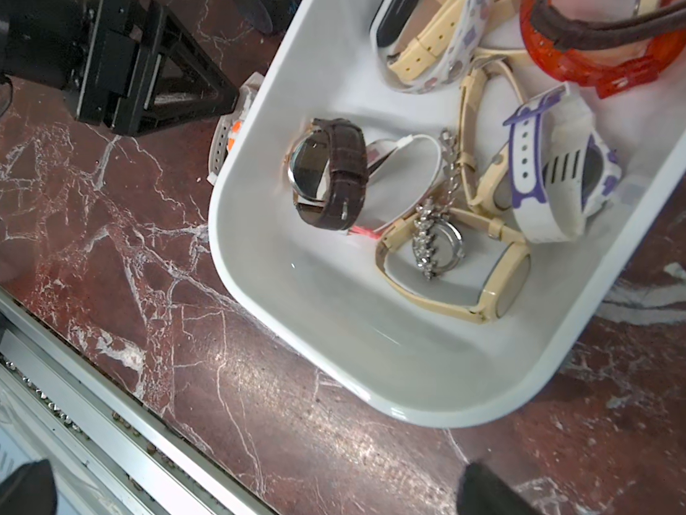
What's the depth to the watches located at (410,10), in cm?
24.0
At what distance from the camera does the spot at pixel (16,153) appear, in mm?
359
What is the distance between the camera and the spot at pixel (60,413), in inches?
12.3
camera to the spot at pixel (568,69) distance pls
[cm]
21.6
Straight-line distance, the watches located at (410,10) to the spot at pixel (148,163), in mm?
210
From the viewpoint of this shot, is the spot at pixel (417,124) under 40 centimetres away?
Yes
